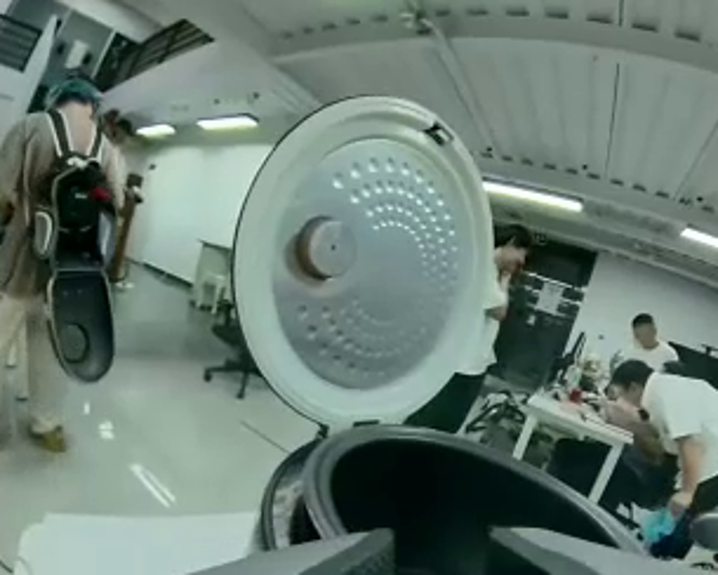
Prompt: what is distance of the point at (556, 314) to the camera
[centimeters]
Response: 393.9 centimeters

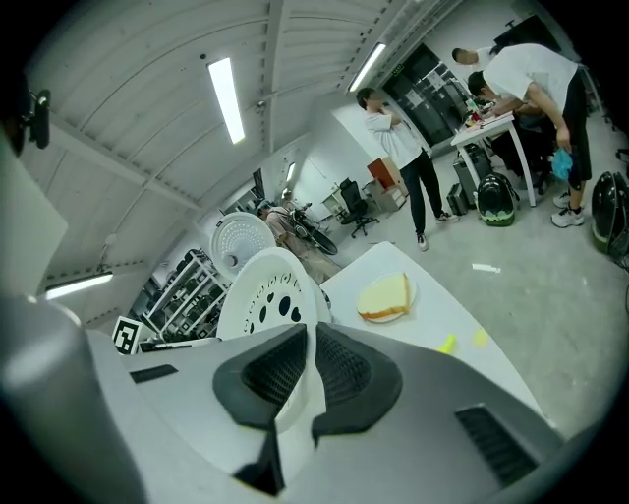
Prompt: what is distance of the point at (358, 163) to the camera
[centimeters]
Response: 300.6 centimeters

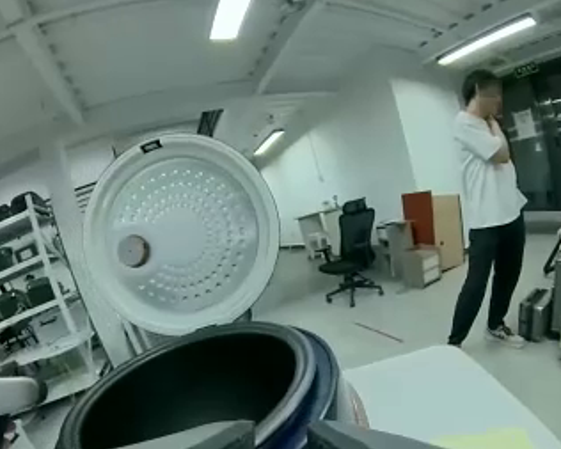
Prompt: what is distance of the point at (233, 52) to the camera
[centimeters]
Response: 269.7 centimeters

